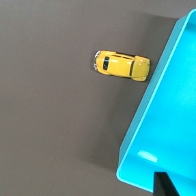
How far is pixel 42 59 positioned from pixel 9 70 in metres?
0.074

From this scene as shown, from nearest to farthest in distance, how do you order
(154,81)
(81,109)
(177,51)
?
(154,81)
(177,51)
(81,109)

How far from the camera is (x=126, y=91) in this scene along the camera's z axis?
0.549m

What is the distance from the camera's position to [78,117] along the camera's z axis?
0.564 meters

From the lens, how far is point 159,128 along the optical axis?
56.4cm

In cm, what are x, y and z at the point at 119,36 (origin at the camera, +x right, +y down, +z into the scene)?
(4.2, -12.3, 52.3)

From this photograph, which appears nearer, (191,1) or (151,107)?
(191,1)

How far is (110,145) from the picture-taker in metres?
0.578

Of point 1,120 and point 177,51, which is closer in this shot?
point 177,51

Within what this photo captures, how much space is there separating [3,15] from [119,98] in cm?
28.9

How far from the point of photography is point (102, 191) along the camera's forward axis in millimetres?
604

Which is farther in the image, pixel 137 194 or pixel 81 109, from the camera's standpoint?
pixel 137 194

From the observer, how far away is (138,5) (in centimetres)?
50.7

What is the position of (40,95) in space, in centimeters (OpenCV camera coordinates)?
(-12.2, -0.6, 55.5)

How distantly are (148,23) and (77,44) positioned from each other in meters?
0.147

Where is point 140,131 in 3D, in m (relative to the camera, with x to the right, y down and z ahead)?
(0.090, 0.070, 0.568)

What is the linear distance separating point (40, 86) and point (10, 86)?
0.209 feet

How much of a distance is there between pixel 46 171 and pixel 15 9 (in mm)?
354

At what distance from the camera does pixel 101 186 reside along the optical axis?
0.601 metres

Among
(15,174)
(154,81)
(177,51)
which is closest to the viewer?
(154,81)

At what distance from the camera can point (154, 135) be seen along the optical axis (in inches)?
22.37

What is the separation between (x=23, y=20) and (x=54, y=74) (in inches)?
4.96

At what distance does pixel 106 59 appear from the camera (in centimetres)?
50.7
